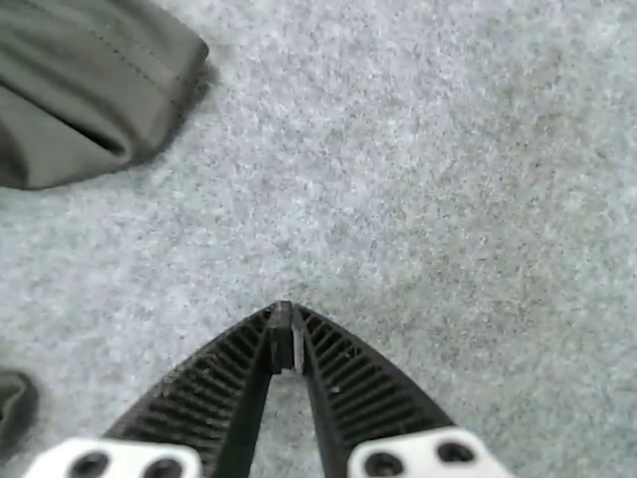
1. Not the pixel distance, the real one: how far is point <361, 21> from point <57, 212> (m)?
0.106
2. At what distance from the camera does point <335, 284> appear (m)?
0.134
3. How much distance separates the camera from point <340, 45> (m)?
0.138
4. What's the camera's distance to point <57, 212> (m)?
0.128
